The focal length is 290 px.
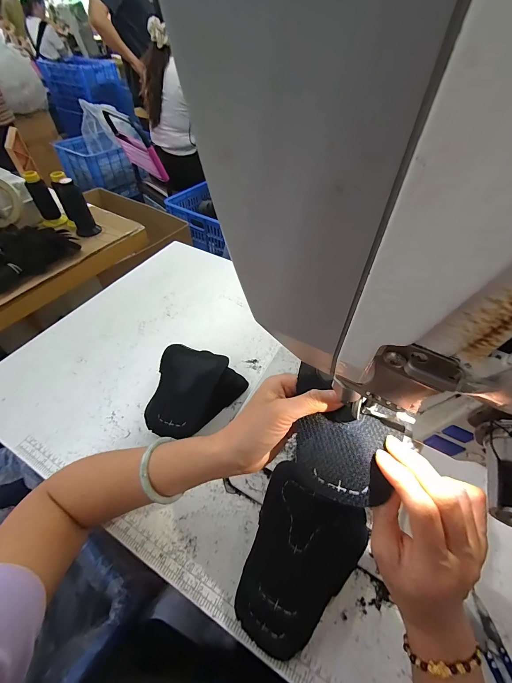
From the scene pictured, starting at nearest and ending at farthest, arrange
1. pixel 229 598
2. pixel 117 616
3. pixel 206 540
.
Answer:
pixel 229 598 → pixel 206 540 → pixel 117 616

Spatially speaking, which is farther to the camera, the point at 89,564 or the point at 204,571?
the point at 89,564

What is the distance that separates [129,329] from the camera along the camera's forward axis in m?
0.538

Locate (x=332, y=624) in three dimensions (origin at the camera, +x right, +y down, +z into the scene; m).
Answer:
(0.078, 0.288, 0.293)

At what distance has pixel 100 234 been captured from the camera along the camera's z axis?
2.369 feet

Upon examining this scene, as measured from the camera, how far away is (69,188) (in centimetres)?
64.4

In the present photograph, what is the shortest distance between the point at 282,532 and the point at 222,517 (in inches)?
3.27

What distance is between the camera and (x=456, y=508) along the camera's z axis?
182 millimetres

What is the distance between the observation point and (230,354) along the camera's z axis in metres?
0.515

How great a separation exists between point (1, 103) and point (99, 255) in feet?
2.496

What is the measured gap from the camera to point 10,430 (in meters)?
0.413

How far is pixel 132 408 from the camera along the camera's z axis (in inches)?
17.41

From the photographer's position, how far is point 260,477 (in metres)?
0.376

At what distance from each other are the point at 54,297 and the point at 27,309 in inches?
2.28

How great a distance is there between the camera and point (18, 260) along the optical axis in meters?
0.604

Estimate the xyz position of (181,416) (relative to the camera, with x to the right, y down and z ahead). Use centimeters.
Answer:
(-10.2, 10.3, 39.6)

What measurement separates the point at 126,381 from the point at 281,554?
334 millimetres

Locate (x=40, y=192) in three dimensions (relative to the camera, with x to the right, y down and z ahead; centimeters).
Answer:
(-51.1, -35.4, 68.4)

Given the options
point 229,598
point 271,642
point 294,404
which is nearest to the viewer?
point 294,404

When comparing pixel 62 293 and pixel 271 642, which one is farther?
pixel 62 293

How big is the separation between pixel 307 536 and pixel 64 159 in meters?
2.019

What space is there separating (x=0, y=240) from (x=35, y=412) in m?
0.373

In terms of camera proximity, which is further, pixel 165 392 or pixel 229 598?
pixel 165 392
